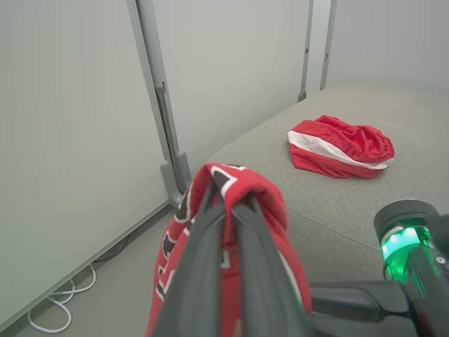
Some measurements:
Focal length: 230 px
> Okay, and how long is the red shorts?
22.6cm
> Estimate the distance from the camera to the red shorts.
46.5cm
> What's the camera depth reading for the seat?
66.7cm
